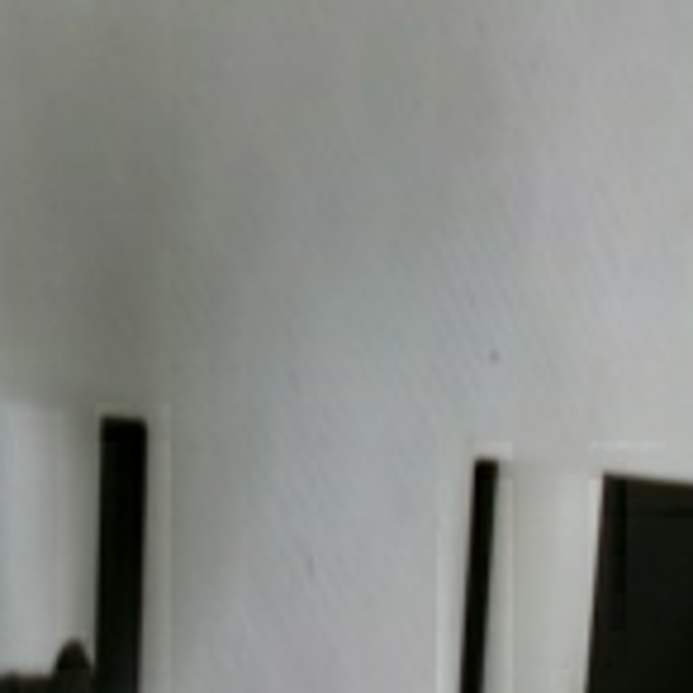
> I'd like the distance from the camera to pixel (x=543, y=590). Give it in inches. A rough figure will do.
Around 4in.
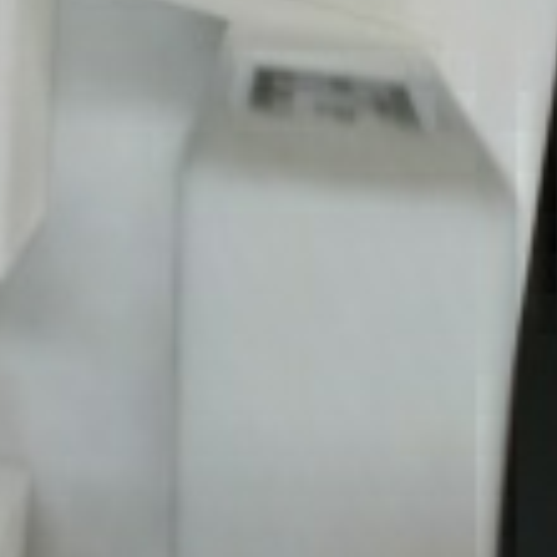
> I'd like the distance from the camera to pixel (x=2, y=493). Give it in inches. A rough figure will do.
Around 7in.
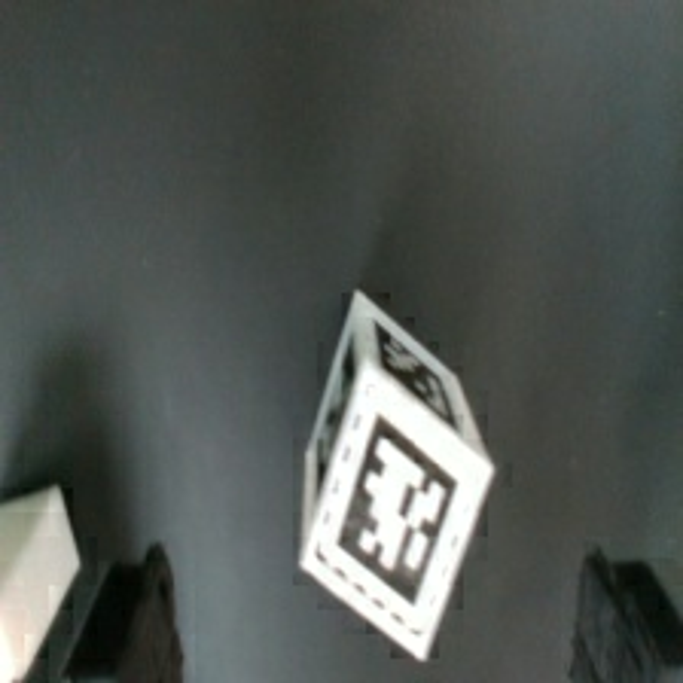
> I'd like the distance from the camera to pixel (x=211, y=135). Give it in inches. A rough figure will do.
Around 5in.
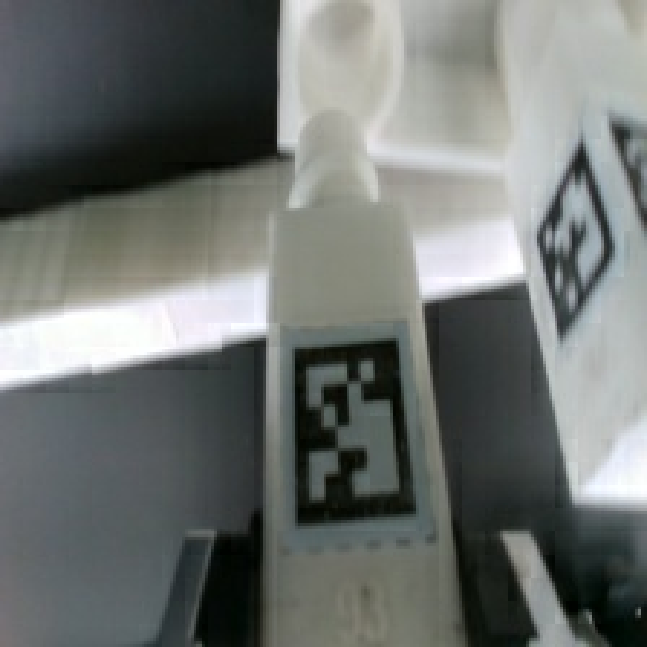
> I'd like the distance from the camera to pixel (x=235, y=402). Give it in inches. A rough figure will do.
Around 10in.
